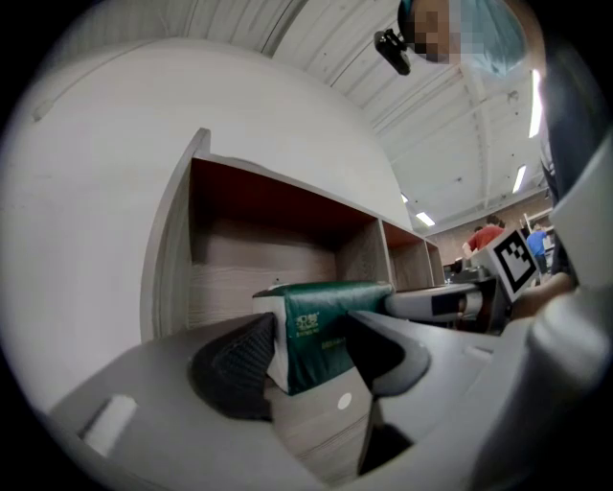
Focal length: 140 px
Please report the distance between the lens and the spot at pixel (306, 239). (in cm) A rough figure will do. Number only.
33
For my depth test, please say which of the spot at pixel (301, 365) and the spot at pixel (179, 182) is the farther object.
spot at pixel (179, 182)
what depth is the pack at (321, 331) at
(in cm) A rough figure will do. Number only.
9
Depth-wise, which is further back, the spot at pixel (241, 140) or the spot at pixel (242, 200)?
spot at pixel (241, 140)
the spot at pixel (435, 229) or the spot at pixel (333, 205) nearer to camera
spot at pixel (333, 205)
